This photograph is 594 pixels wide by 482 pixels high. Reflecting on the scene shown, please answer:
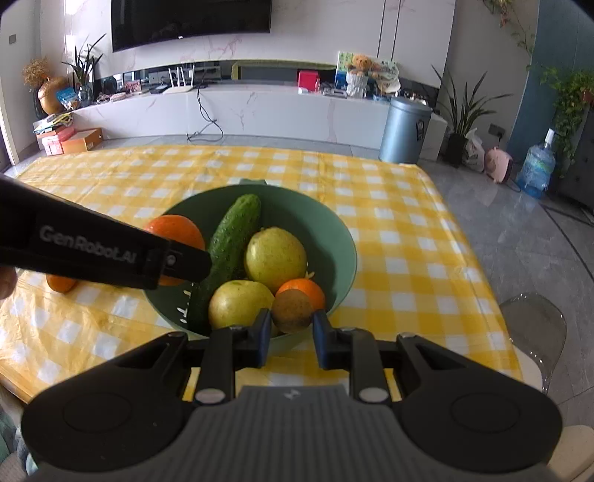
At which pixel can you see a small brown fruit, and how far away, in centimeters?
(292, 311), 14.2 centimeters

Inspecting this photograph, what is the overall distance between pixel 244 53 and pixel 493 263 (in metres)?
1.917

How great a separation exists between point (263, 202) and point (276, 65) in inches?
69.73

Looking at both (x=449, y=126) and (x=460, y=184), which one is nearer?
(x=460, y=184)

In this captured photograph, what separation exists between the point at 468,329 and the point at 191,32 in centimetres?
206.6

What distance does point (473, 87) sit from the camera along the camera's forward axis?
1469 mm

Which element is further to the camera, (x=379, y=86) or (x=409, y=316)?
(x=379, y=86)

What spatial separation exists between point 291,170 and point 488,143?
7.001 feet

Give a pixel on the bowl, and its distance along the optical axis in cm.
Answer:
[343,237], 26.6 cm

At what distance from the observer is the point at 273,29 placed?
1394mm

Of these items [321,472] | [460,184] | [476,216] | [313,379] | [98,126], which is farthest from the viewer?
[98,126]

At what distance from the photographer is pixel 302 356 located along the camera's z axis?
249 mm

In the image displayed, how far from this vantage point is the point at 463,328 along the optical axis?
0.275m

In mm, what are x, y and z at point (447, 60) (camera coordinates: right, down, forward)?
(1081, -1330, 1389)

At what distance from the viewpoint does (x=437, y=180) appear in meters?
1.481

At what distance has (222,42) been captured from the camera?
4.808 ft

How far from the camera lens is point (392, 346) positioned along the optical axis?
9.1cm

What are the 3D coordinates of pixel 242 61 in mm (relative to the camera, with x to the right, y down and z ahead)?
(-354, -1307, 1589)

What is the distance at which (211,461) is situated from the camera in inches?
1.40
